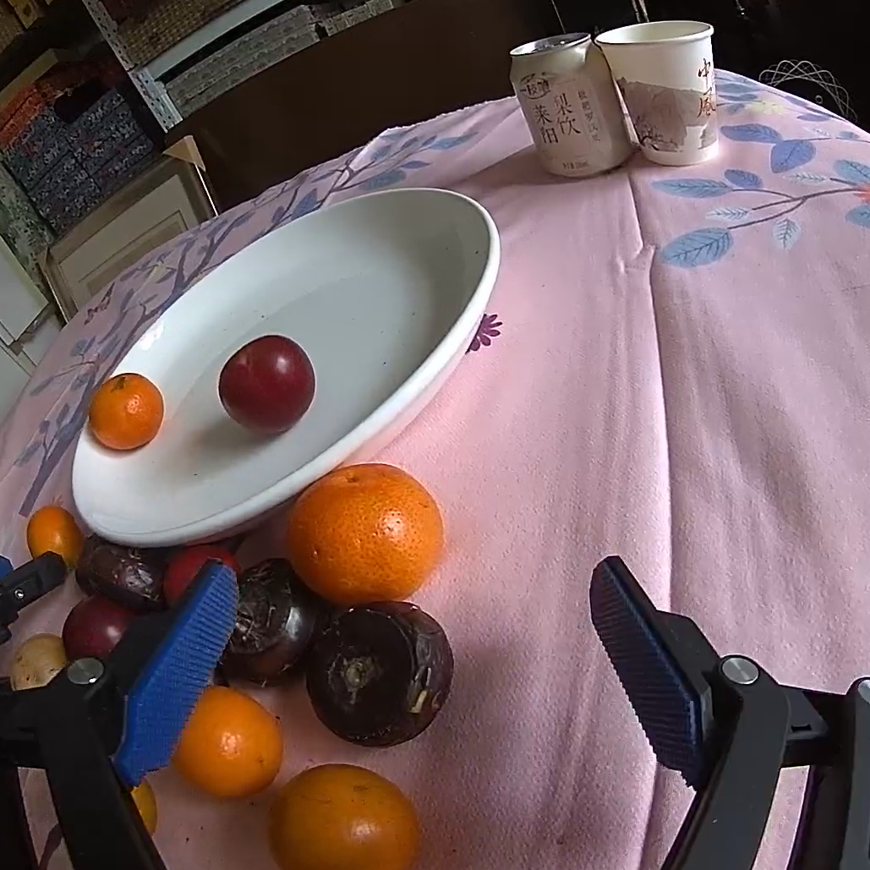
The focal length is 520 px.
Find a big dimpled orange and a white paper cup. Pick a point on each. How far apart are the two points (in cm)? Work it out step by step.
Big dimpled orange: pixel (364, 533), depth ~ 14.1 cm
White paper cup: pixel (666, 90), depth ~ 22.2 cm
Gap across the image ~ 26.5 cm
Depth gap = 22.2 - 14.1 = 8.1 cm
Straight-line distance = sqrt(gap across the image**2 + depth gap**2) = sqrt(26.5**2 + 8.1**2) = 27.7 cm
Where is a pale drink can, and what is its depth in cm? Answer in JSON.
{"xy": [570, 106], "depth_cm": 25.9}
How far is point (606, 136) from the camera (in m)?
0.271
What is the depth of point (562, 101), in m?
0.257
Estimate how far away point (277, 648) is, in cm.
14.3
